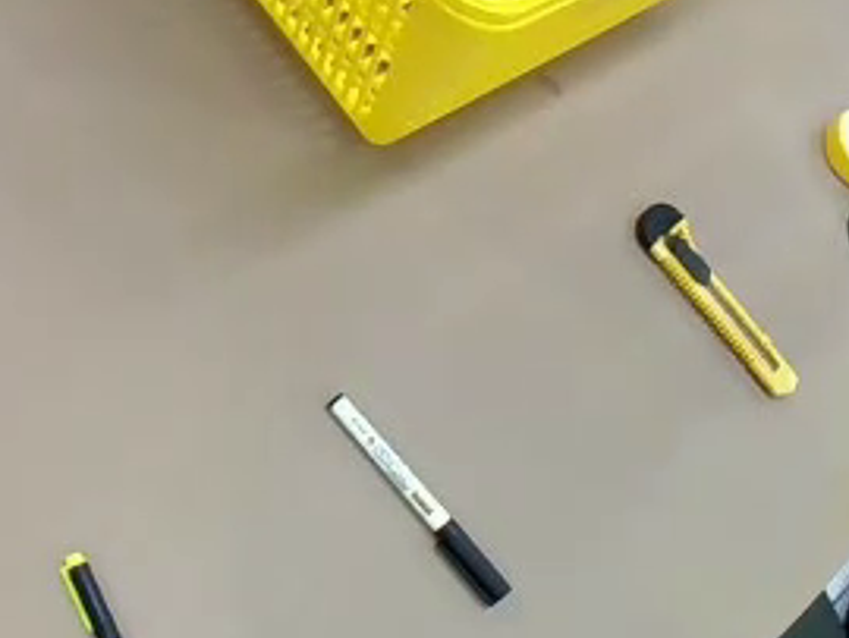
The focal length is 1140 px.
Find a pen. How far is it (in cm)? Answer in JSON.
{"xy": [454, 539], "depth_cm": 58.7}
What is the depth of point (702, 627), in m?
0.62
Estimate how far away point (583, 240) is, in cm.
68.0
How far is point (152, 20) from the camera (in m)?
0.64
